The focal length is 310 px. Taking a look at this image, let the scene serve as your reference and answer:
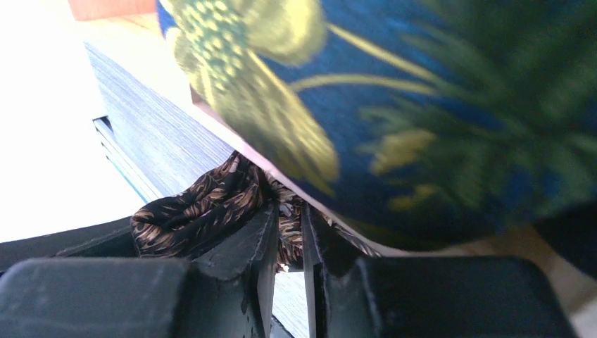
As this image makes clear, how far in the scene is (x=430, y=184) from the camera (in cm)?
2.9

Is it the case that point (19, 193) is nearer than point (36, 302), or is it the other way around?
point (36, 302)

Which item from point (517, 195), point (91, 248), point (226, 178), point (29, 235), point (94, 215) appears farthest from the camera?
point (94, 215)

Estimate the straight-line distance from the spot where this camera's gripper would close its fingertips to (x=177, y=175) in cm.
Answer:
19.1

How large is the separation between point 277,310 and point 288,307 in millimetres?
25

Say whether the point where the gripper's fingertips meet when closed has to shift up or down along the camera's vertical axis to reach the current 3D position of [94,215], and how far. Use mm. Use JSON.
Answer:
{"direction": "down", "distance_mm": 62}

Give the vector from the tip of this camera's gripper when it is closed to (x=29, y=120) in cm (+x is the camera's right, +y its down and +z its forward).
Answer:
(-35.0, -8.8, 25.1)

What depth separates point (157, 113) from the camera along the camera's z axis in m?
0.266

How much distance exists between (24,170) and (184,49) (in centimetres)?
53.6

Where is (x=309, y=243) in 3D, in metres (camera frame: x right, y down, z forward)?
(0.005, 0.022, 0.097)

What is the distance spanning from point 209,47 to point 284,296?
23.4cm

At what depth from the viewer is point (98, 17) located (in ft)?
0.522

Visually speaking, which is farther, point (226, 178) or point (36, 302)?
point (226, 178)

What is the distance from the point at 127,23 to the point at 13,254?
0.122 m

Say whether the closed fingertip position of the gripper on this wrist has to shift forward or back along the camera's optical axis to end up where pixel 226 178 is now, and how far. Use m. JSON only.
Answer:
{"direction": "back", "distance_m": 0.025}

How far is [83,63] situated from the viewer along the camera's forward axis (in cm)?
40.4

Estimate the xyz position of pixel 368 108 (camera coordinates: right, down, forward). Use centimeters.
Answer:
(0.7, -0.6, 2.8)

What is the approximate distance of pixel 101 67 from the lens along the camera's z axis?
325 millimetres

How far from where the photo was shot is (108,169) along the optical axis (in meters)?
0.541

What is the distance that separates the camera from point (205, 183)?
125 millimetres

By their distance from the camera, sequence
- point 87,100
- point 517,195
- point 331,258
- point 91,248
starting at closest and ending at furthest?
point 517,195
point 331,258
point 91,248
point 87,100

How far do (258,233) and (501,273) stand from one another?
0.253 feet

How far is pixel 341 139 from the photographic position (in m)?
0.032

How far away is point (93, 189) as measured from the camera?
21.26 inches

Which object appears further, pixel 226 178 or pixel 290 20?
pixel 226 178

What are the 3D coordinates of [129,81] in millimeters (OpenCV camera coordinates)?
(-155, -86, 283)

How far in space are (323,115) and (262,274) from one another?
0.217 feet
